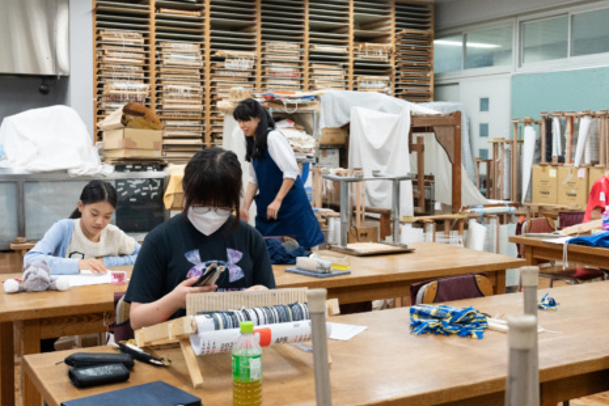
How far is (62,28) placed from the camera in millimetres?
7499

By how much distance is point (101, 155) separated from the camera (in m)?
6.75

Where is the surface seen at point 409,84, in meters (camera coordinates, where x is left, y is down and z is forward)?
(-1.36, -1.53, 9.62)

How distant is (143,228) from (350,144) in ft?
8.45

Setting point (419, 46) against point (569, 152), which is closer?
point (569, 152)

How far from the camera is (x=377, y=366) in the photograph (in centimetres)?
210

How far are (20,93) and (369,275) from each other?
5.72 meters

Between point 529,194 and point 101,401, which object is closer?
point 101,401

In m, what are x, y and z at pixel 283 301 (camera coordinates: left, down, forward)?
(0.06, 0.27, 2.06)

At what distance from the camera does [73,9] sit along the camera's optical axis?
24.8ft

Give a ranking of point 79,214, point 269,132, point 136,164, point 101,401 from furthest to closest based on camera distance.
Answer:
1. point 136,164
2. point 269,132
3. point 79,214
4. point 101,401

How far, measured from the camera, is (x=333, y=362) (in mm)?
2134

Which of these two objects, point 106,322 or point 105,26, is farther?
point 105,26

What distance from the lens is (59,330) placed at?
9.94ft

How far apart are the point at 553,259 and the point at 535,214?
307 cm

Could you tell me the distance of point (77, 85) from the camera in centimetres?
763

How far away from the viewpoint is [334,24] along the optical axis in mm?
9097

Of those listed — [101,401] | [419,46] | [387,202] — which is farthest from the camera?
[419,46]

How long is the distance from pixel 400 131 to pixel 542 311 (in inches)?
176

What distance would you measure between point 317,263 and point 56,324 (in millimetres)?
1206

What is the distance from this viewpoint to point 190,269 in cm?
236

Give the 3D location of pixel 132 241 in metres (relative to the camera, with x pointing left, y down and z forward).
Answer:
(0.90, 0.20, 3.93)

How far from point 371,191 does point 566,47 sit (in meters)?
2.87
